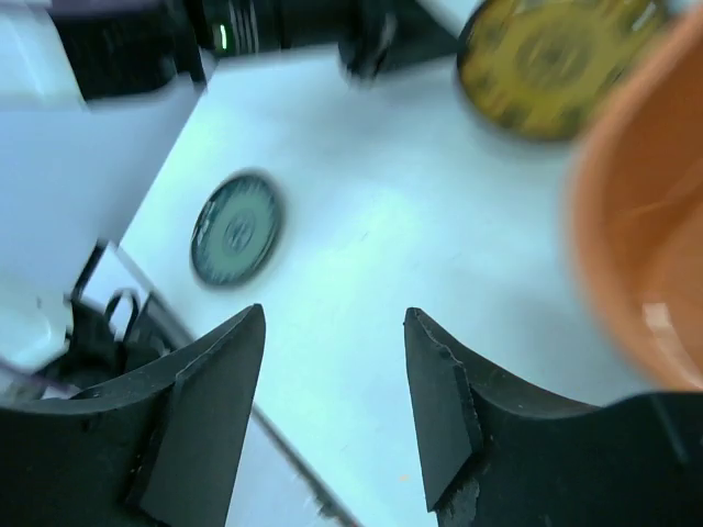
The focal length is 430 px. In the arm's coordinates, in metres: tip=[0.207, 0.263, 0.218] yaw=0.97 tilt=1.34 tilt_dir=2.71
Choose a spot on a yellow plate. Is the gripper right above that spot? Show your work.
Yellow plate: pixel (549, 55)
Going straight down, the gripper lands at: (506, 386)
Gap right in the image: about 0.076 m
Gap up in the image: about 0.250 m
Image right, in the arm's axes = (cos(yaw), sin(yaw)) = (cos(0.97), sin(0.97)) = (0.565, 0.825)
Image up, in the arm's axes = (-sin(yaw), cos(yaw)) = (-0.825, 0.565)
Move = gap right * image right + gap up * image up = 0.076 * (0.565, 0.825) + 0.250 * (-0.825, 0.565) = (-0.163, 0.204) m
Goal = tip + move = (0.207, 0.263) + (-0.163, 0.204) = (0.044, 0.467) m
Length of the move = sqrt((-0.163)^2 + 0.204^2) = 0.261 m
Lined up (within 0.02 m)? 0.261 >= 0.02, so no
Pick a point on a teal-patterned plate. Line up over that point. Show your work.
Teal-patterned plate: pixel (236, 227)
Going straight down, the gripper lands at: (506, 386)
Gap right in the image: about -0.299 m
Gap up in the image: about 0.211 m
Image right, in the arm's axes = (cos(yaw), sin(yaw)) = (cos(0.97), sin(0.97)) = (0.565, 0.825)
Image up, in the arm's axes = (-sin(yaw), cos(yaw)) = (-0.825, 0.565)
Move = gap right * image right + gap up * image up = -0.299 * (0.565, 0.825) + 0.211 * (-0.825, 0.565) = (-0.343, -0.127) m
Goal = tip + move = (0.207, 0.263) + (-0.343, -0.127) = (-0.136, 0.136) m
Length of the move = sqrt((-0.343)^2 + (-0.127)^2) = 0.366 m
Lined up already (within 0.02 m)? 0.366 >= 0.02, so no
